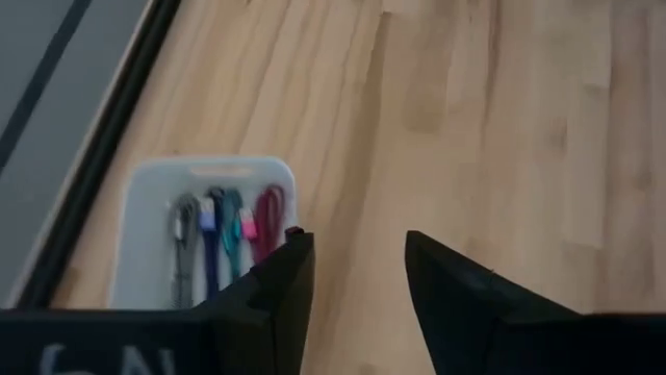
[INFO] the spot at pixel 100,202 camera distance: 0.347 m
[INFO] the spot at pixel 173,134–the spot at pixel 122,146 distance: 0.056 m
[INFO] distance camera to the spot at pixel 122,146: 0.366 m
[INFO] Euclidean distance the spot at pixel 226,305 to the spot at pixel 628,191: 0.450 m
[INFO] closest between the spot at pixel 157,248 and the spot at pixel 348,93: the spot at pixel 157,248
